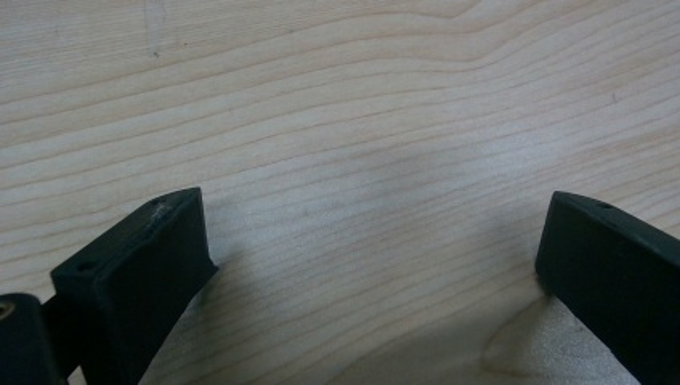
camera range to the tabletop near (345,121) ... 12 cm
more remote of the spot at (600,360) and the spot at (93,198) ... The spot at (93,198)
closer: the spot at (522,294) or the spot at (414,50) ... The spot at (522,294)
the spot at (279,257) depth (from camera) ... 10 cm
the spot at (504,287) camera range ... 10 cm
